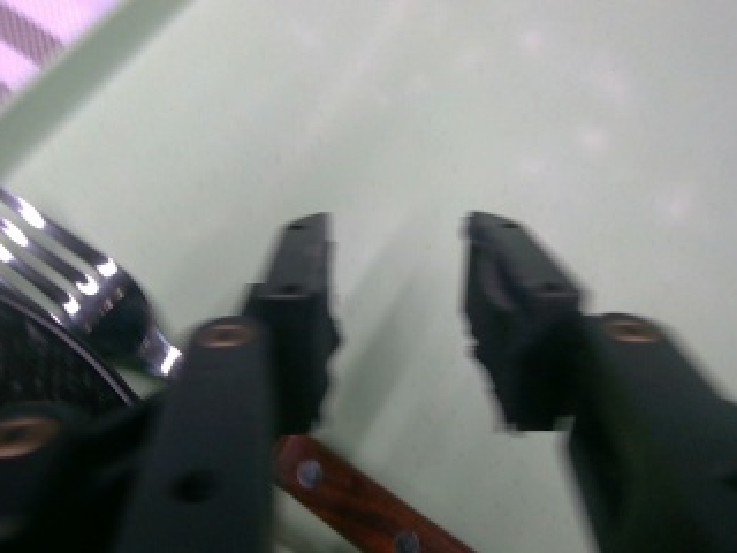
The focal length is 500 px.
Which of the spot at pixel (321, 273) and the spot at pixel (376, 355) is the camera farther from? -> the spot at pixel (376, 355)
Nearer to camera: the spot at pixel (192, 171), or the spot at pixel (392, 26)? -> the spot at pixel (192, 171)
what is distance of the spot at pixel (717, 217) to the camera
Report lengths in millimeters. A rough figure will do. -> 158 mm
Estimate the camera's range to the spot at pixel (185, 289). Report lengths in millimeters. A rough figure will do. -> 132 mm
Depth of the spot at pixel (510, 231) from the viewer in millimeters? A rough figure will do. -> 100 mm
